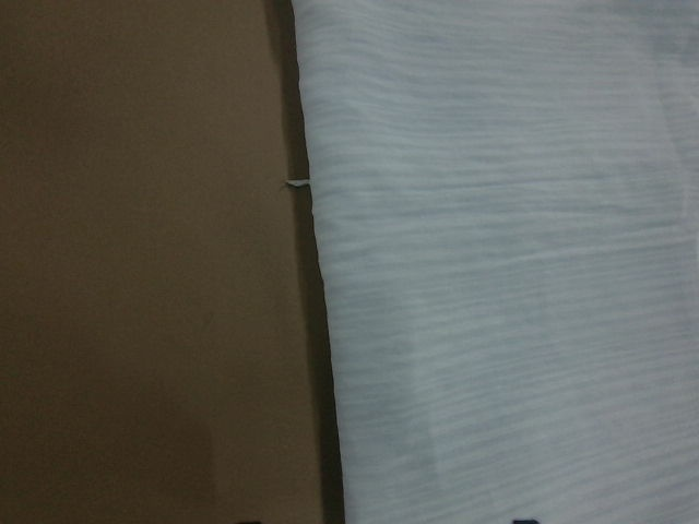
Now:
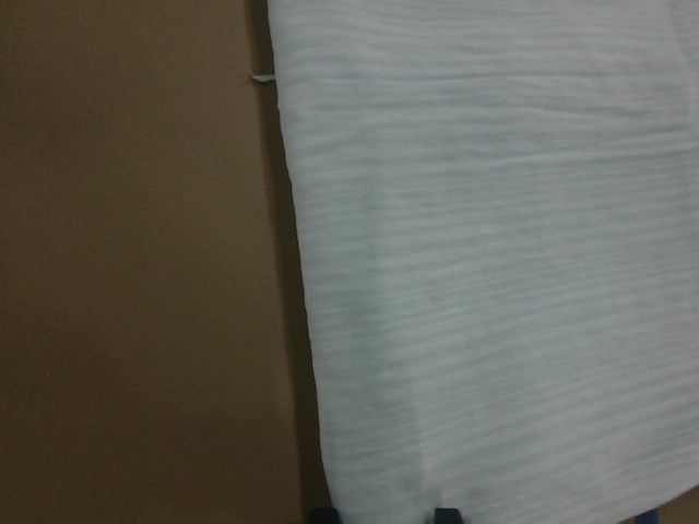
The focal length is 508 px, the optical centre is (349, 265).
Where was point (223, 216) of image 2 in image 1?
[265, 314]
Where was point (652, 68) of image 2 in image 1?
[648, 168]
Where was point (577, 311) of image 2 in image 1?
[578, 395]
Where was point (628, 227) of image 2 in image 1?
[625, 316]
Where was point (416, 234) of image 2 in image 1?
[435, 328]
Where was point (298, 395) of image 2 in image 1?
[329, 474]
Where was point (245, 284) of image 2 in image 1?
[283, 374]
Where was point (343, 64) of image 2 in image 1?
[372, 178]
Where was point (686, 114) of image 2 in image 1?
[679, 209]
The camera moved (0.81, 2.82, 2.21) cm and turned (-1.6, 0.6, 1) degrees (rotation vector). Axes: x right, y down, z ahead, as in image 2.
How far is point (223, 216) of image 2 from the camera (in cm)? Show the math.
Match in image 1: (265, 314)
Lens distortion: small
With the camera's turn undone = (265, 314) rotated by (1.6, -0.6, -1) degrees = (260, 301)
Shift in y = 301 − 216 = 85 px
Pixels from centre = 301 − 265 = 36 px
Depth = (focal length × move down − pixels from centre × move ahead) / shift = (508 × 2.82 − 36 × 2.21) / 85 = (1432.56 − 79.56) / 85 = 1353 / 85 = 15.9 cm
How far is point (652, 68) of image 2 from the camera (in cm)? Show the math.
Match in image 1: (648, 168)
Lens distortion: small
With the camera's turn undone = (648, 168) rotated by (1.6, -0.6, -1) degrees = (641, 149)
Shift in y = 149 − 68 = 81 px
Pixels from centre = 149 − 265 = -116 px
Depth = (focal length × move down − pixels from centre × move ahead) / shift = (508 × 2.82 − (-116) × 2.21) / 81 = (1432.56 − (-256.36)) / 81 = 1688.92 / 81 = 20.9 cm
